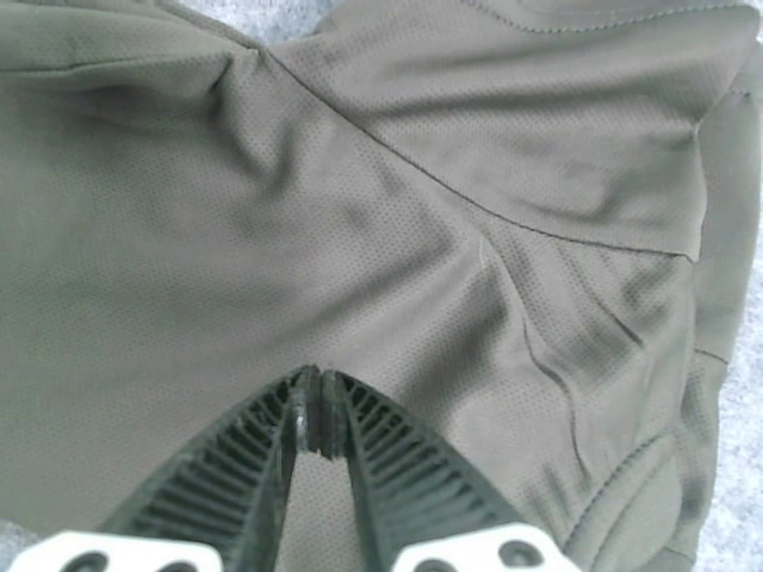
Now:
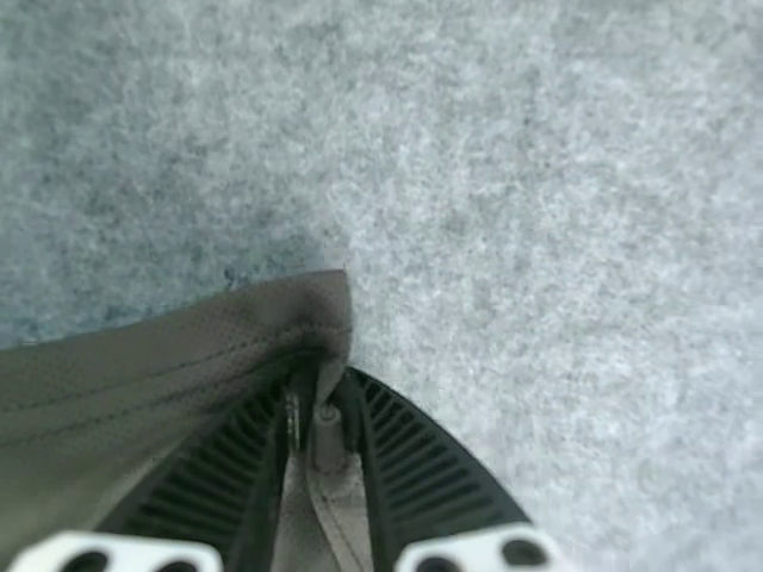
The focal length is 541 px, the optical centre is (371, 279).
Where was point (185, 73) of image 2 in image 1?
out of view
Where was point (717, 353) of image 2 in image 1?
out of view
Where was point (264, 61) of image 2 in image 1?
out of view
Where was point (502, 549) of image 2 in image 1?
on the gripper
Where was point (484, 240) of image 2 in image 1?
out of view
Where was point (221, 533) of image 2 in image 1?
on the gripper
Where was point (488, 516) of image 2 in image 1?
on the gripper
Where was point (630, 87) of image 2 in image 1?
out of view
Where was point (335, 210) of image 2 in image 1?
out of view
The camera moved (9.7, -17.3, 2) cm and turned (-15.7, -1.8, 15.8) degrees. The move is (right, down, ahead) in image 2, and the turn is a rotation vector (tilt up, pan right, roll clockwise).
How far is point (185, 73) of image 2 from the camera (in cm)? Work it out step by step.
Same point in image 1: out of view, so can't triangulate
Estimated depth ≈ 11.5 cm
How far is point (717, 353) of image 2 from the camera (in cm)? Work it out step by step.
Same point in image 1: out of view, so can't triangulate
Estimated depth ≈ 13.1 cm
